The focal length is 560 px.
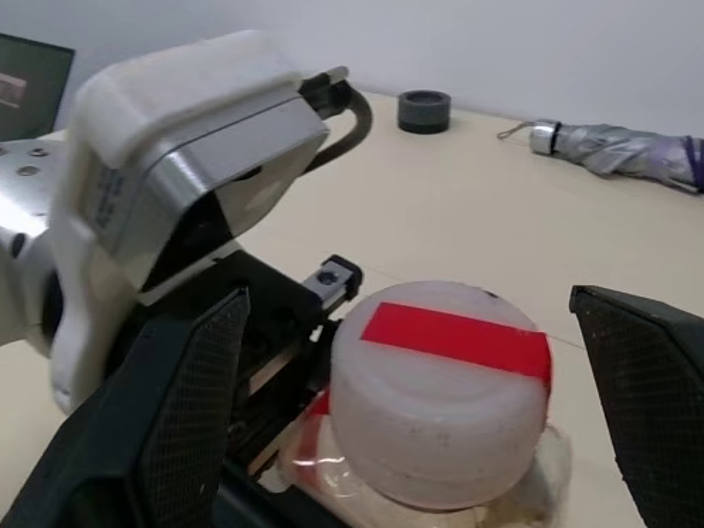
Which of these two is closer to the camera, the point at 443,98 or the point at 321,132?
the point at 321,132

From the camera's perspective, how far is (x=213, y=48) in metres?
0.112

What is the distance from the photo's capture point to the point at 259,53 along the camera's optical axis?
0.117 meters

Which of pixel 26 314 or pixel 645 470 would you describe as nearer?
pixel 645 470

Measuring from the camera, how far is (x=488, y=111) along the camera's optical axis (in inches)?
27.99

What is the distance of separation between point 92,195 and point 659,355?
0.103m

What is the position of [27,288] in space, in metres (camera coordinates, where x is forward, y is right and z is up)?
(0.179, -0.105, -0.008)

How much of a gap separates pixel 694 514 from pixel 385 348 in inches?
2.24

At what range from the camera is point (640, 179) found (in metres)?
0.547

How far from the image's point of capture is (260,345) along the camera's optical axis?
15.2 centimetres

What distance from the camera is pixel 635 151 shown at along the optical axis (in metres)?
0.531

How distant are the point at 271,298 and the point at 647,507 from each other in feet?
0.363

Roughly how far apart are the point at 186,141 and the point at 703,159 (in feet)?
1.779

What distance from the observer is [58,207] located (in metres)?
0.119

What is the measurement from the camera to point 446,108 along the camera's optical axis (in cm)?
65.5

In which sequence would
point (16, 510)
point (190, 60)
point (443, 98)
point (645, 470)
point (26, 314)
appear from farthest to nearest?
point (443, 98) > point (26, 314) > point (190, 60) > point (645, 470) > point (16, 510)

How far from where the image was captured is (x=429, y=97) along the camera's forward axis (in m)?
0.684

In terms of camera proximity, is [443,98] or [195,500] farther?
[443,98]

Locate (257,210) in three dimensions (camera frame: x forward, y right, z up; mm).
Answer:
(133, -22, 13)

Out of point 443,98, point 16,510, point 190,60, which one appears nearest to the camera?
point 16,510

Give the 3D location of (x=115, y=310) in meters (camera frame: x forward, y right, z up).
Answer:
(0.141, -0.060, -0.012)

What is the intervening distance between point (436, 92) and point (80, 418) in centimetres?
67.3
